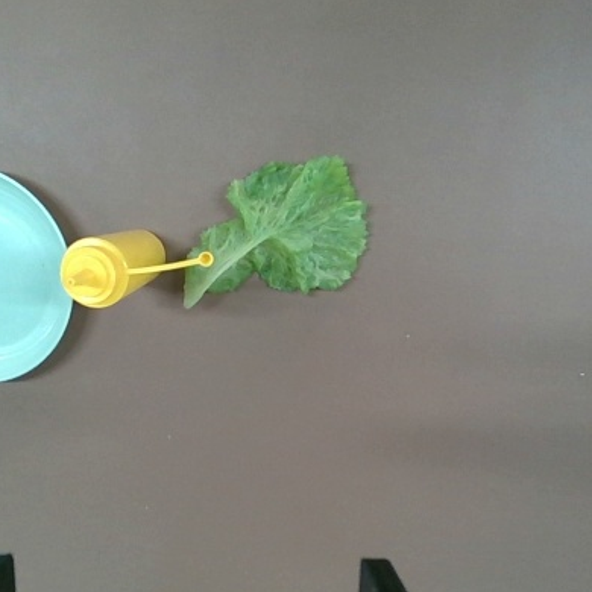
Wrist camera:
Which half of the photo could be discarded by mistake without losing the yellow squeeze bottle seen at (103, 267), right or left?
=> right
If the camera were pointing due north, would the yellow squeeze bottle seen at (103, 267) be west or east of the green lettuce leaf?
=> west
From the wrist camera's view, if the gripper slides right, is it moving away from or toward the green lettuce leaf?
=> toward
